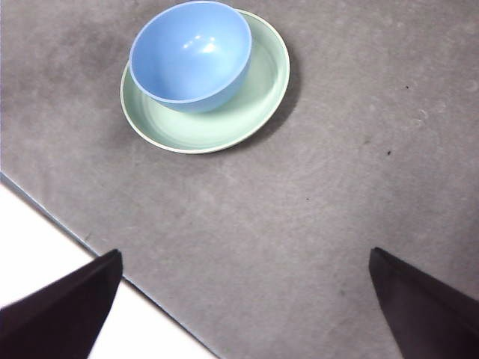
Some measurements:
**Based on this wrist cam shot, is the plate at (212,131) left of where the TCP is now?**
Yep

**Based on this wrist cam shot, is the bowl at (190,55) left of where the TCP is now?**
Yep

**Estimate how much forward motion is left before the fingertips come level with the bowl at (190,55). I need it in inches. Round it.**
Around 13 inches

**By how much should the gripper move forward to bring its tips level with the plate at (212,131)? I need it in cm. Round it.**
Around 27 centimetres

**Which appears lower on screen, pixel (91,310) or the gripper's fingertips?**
Pixel (91,310)

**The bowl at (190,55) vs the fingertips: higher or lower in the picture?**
Higher

